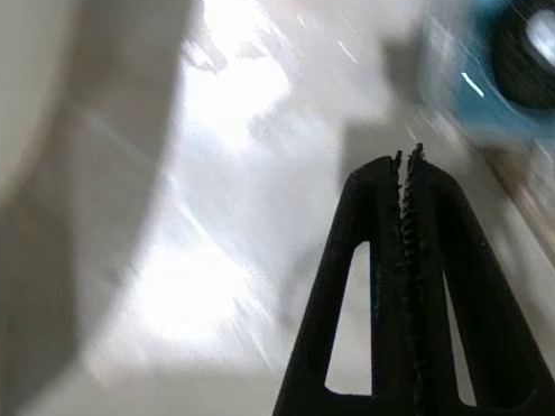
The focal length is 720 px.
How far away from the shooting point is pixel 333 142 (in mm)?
527

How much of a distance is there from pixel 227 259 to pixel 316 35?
0.179m

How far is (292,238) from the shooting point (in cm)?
54.4

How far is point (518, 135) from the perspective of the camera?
1.162 ft

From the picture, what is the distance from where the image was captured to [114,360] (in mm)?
575

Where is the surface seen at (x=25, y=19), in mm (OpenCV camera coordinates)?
(-176, -132, 518)

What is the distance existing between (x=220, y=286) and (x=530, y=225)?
0.240 metres

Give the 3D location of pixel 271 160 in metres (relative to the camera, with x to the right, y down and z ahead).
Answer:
(-0.003, -0.035, 0.532)

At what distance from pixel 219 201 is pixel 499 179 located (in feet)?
0.689

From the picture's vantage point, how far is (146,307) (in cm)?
56.4

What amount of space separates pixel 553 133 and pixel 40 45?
35.9cm

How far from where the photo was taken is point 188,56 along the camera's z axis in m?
0.521

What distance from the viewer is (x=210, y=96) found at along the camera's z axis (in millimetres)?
526

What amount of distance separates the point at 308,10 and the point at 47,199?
0.239 m

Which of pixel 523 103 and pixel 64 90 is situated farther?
pixel 64 90

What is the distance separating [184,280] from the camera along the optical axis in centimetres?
55.6

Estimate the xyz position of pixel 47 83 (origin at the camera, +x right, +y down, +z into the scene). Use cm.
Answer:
(-16.4, -8.9, 53.0)

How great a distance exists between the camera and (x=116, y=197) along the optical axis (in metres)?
0.546

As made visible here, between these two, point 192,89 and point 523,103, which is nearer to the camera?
point 523,103

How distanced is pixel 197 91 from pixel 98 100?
73mm
